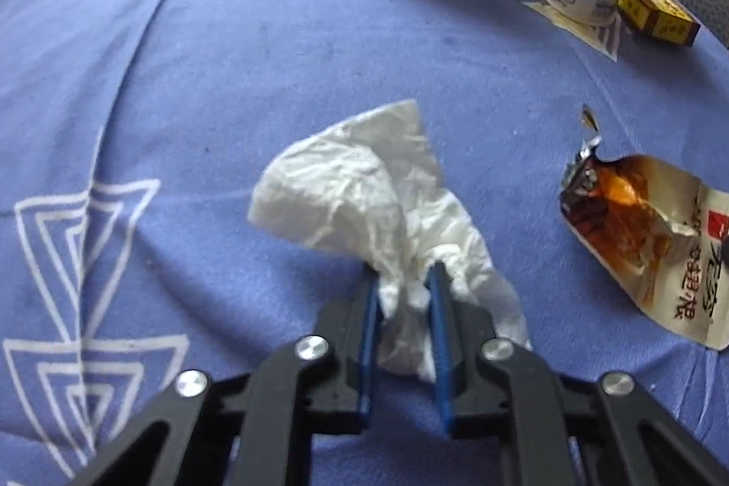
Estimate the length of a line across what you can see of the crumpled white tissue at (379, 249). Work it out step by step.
Physical size ≈ 7.0 cm
Edge pixels: (317, 134), (428, 341)
Size in the image = √((428 - 317)² + (341 - 134)²) = 235 px
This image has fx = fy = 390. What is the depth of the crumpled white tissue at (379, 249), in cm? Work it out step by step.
Distance = focal length × physical size / size in the image = 390 × 7.0 / 235 = 11.6 cm
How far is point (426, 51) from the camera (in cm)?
19.8
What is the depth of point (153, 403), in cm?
5.9
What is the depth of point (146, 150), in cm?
13.9
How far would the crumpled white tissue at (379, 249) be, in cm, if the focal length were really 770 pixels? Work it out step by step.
Distance = focal length × physical size / size in the image = 770 × 7.0 / 235 = 22.9 cm
